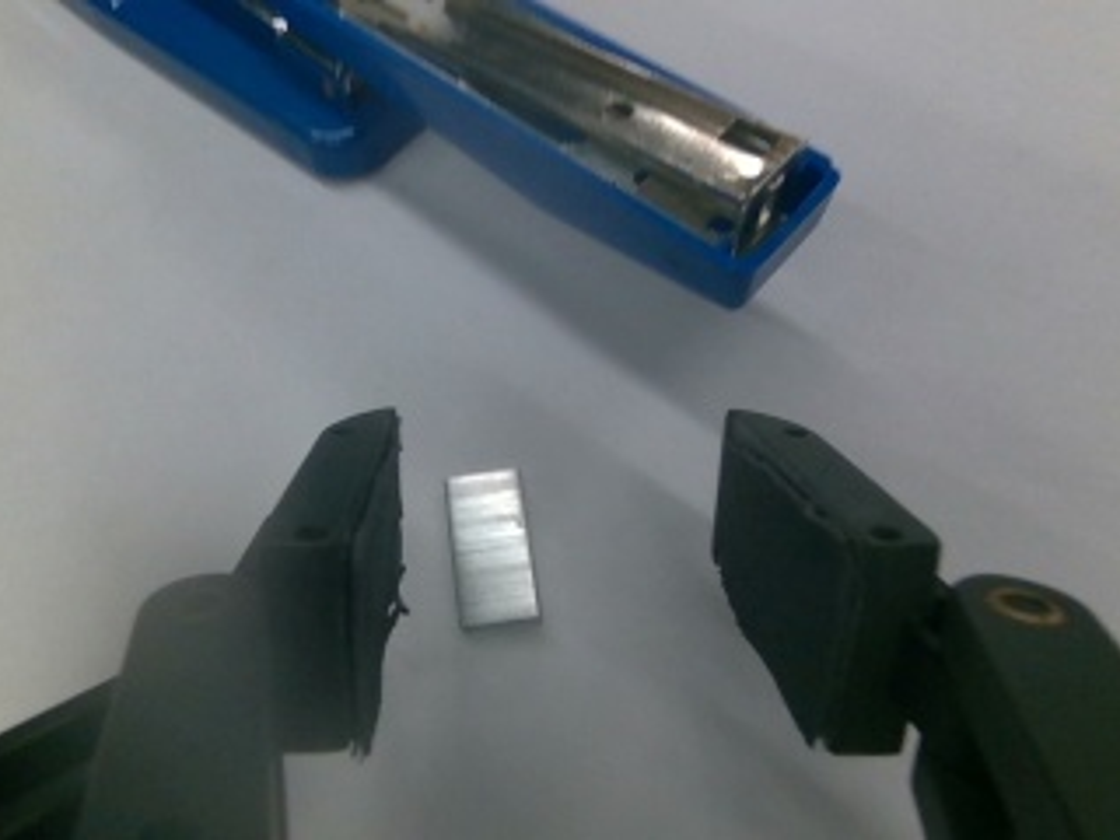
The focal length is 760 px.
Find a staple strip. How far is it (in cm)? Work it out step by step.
Position in the image: (491, 544)
Edge pixels: (479, 475), (501, 624)
Apparent size = sqrt((501 - 479)^2 + (624 - 475)^2) = 151 px
Actual size ≈ 2.4 cm
Distance = focal length * actual size / apparent size = 760 * 2.4 / 151 = 12.1 cm
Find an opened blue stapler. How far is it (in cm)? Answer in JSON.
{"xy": [575, 120], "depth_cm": 11.5}
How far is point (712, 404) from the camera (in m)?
0.13
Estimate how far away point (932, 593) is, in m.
0.07
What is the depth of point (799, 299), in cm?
13.9
